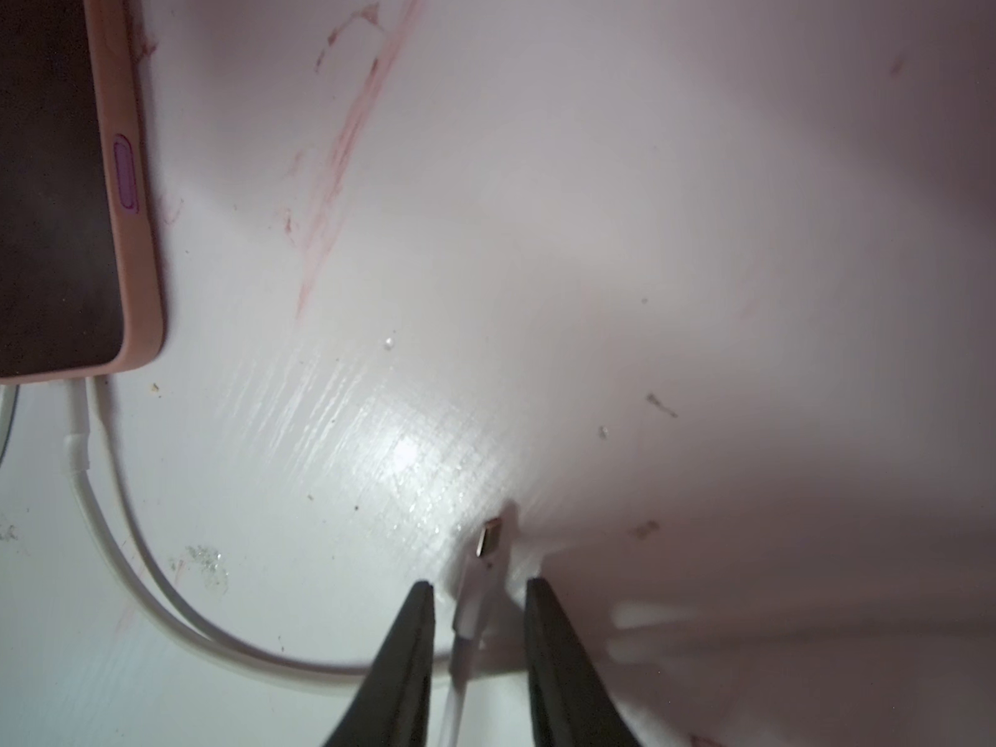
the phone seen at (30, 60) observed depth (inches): 4.9
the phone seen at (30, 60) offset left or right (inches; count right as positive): -5.2
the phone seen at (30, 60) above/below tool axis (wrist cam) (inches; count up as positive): 4.3
